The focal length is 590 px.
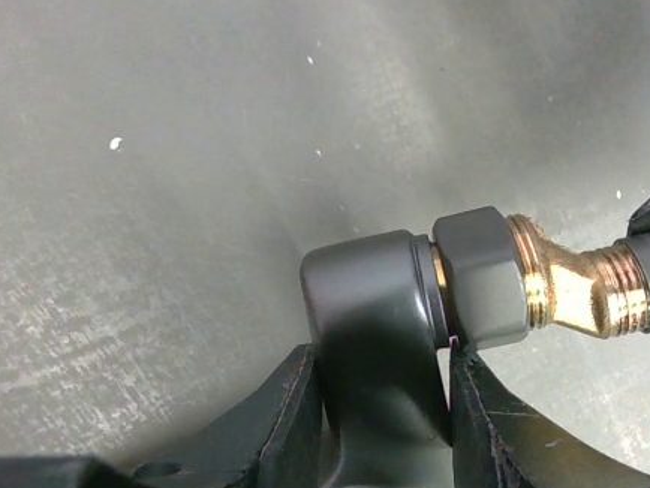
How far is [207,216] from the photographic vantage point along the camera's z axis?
0.189m

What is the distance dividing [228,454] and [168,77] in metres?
0.131

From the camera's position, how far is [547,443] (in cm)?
7.8

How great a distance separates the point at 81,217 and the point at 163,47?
0.185 feet

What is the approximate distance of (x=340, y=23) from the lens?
18.5 cm

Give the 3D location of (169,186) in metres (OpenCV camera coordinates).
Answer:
(-0.047, -0.017, 0.186)

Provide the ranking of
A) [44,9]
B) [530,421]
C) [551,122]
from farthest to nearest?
[551,122]
[44,9]
[530,421]

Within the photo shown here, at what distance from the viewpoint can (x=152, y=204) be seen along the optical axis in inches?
7.34

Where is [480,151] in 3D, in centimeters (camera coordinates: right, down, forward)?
(5.2, -3.1, 19.5)

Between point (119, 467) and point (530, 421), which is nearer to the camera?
point (530, 421)

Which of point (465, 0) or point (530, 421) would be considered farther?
point (465, 0)

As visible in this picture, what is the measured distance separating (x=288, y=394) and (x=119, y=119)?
0.112m

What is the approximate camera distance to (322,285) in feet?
0.382

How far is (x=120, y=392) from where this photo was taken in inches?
7.62

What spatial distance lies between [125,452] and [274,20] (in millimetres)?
147

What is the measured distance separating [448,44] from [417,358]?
0.116 m

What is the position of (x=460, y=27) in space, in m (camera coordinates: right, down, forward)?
(0.044, -0.069, 0.189)

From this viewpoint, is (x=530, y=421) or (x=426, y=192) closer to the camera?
(x=530, y=421)

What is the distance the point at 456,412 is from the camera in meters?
0.115

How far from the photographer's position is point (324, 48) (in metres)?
0.185

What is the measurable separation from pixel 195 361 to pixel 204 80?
0.291 feet

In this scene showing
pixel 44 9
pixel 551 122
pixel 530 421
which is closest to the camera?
pixel 530 421

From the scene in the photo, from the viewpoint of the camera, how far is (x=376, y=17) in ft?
0.609
